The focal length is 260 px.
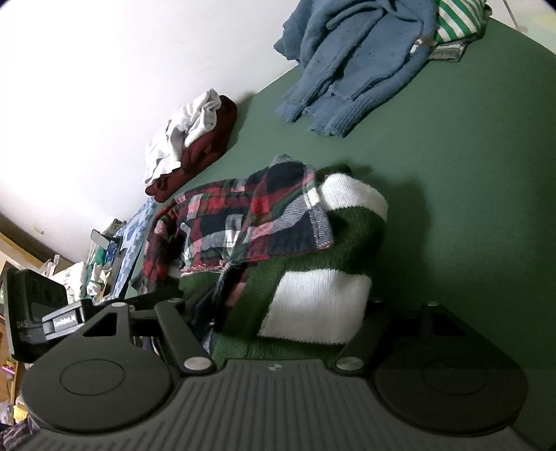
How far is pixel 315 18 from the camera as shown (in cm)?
26.9

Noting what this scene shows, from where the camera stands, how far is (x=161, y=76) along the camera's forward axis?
1.681ft

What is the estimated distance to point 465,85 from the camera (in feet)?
0.531

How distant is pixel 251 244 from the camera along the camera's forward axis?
0.389 ft

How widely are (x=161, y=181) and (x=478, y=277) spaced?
0.557m

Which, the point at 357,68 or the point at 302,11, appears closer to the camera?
the point at 357,68

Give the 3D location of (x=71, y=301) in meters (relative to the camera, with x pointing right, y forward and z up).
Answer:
(-0.920, 0.872, -0.334)

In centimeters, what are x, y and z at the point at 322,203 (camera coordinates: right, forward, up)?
(2.1, 11.2, 1.1)

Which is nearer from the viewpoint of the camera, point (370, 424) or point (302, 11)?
point (370, 424)

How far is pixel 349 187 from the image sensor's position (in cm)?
10.9

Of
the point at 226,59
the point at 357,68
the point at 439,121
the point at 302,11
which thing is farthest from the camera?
the point at 226,59

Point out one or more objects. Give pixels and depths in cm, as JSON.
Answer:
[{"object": "blue sweater", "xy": [354, 62], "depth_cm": 26.1}]

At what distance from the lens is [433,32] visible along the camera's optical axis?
18.1cm

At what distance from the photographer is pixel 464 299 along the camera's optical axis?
0.107 m

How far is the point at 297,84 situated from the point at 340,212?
0.310 metres

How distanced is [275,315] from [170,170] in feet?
1.549

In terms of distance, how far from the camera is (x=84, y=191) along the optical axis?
35.59 inches

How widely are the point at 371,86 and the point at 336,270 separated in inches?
9.16
